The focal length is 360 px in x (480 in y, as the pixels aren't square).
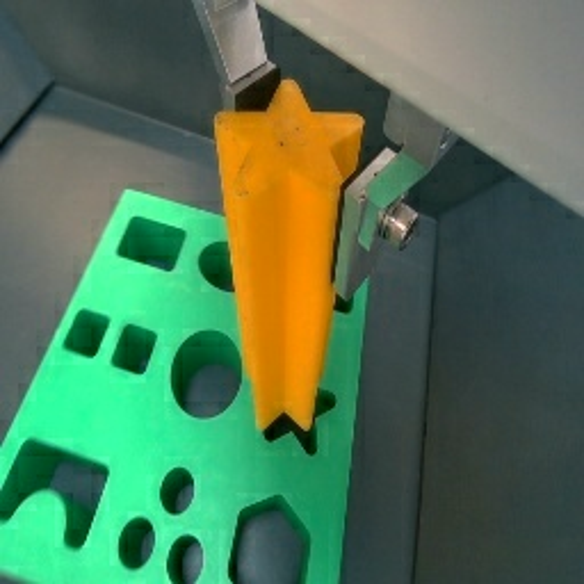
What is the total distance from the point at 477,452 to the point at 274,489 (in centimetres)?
15.5

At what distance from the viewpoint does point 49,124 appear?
0.422 meters

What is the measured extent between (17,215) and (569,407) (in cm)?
50.2

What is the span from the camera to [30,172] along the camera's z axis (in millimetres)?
391

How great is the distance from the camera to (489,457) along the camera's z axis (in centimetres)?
25.9

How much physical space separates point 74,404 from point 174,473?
0.265 ft

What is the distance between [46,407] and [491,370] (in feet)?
1.101

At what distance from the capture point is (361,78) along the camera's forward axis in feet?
1.151

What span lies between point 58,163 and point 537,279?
487 mm

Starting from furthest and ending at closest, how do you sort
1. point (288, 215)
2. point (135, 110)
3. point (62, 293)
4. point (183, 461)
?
point (135, 110)
point (62, 293)
point (183, 461)
point (288, 215)

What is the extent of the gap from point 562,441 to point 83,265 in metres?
0.410

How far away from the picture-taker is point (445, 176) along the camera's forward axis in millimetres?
372

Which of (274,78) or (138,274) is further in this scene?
(138,274)

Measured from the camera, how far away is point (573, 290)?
0.265 meters

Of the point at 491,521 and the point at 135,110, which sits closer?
the point at 491,521

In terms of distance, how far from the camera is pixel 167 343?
271 millimetres

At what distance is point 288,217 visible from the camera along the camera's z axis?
12.7cm

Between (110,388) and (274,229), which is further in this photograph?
(110,388)

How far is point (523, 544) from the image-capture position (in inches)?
8.76

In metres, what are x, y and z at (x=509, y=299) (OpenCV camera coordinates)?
(0.190, 0.005, 0.299)

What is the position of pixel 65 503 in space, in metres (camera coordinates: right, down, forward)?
(-0.141, 0.102, 0.226)

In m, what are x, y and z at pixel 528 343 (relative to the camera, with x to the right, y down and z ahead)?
(0.188, 0.030, 0.273)

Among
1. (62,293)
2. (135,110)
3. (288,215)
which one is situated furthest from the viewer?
(135,110)
